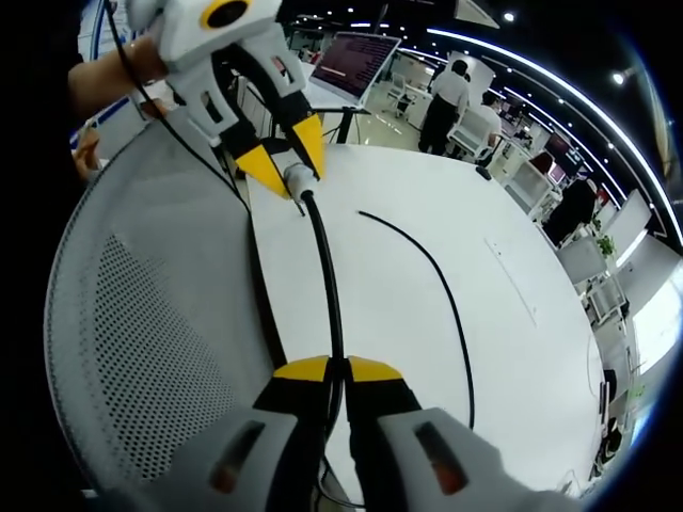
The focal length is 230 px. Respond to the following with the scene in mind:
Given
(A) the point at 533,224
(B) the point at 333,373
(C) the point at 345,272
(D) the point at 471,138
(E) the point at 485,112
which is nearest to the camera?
(B) the point at 333,373

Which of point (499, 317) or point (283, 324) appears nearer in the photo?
point (283, 324)

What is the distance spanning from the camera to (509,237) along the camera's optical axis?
611 mm

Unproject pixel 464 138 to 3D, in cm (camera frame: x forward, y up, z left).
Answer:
(235.3, 160.6, -163.1)

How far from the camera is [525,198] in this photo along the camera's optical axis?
5.518ft

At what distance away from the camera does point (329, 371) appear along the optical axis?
0.308ft

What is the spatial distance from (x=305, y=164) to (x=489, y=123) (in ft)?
9.881

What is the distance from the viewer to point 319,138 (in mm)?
136

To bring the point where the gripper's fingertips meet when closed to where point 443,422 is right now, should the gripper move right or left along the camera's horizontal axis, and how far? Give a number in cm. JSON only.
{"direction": "right", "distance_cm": 2.6}

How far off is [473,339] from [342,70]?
2.623 feet

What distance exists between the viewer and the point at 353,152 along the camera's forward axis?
2.091 feet

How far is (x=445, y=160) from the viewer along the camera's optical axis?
0.846 m

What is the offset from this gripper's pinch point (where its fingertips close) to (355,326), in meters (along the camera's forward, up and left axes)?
(0.183, -0.034, -0.016)

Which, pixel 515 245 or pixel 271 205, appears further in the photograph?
pixel 515 245

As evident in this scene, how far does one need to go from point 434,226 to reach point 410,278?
0.193 metres

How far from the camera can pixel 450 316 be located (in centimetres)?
35.8

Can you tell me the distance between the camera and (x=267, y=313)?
0.995 feet

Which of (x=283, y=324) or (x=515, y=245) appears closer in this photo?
(x=283, y=324)

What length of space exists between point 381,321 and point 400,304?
4.8 cm

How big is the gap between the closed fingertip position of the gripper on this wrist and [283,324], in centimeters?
18.0

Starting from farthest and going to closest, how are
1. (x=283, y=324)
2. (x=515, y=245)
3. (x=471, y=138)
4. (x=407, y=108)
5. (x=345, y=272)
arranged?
1. (x=407, y=108)
2. (x=471, y=138)
3. (x=515, y=245)
4. (x=345, y=272)
5. (x=283, y=324)

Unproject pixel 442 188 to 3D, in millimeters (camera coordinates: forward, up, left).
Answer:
(650, 228, -323)

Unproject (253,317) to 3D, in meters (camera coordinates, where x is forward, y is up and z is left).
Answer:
(0.279, -0.078, 0.119)

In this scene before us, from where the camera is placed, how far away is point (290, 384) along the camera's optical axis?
0.249 ft

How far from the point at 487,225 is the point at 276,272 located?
631 mm

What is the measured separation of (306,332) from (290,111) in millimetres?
254

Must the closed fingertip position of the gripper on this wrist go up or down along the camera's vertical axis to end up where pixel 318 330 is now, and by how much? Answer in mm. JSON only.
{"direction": "down", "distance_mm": 34}
